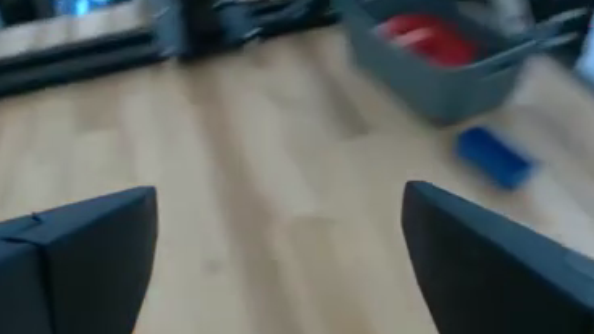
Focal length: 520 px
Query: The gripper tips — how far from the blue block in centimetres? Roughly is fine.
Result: 42
